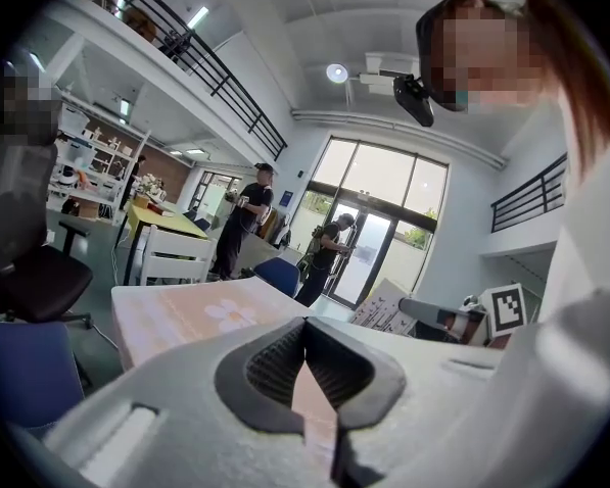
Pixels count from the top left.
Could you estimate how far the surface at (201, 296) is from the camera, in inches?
Looks like 18.3 inches.

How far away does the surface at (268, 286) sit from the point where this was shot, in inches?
It's roughly 33.2 inches from the lens.

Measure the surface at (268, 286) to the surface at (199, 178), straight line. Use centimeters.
I get 709.2 centimeters.

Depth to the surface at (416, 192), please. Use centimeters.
It's 329.6 centimeters away.

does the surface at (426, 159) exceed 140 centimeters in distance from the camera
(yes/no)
yes

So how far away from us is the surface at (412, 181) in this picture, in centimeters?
336.1 centimeters, roughly.

